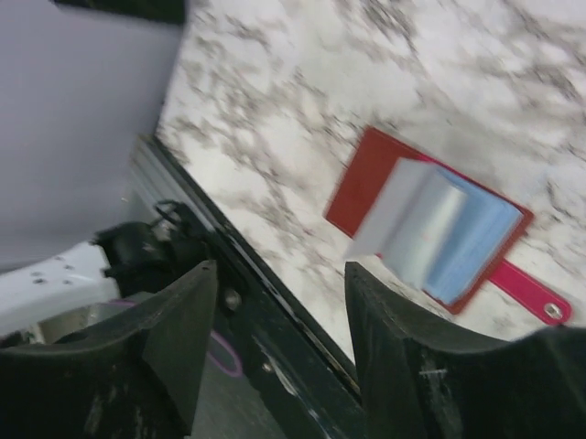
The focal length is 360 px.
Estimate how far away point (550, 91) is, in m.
0.253
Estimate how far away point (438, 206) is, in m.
0.301
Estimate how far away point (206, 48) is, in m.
0.518
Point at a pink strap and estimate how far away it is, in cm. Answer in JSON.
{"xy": [552, 308], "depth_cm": 25.0}
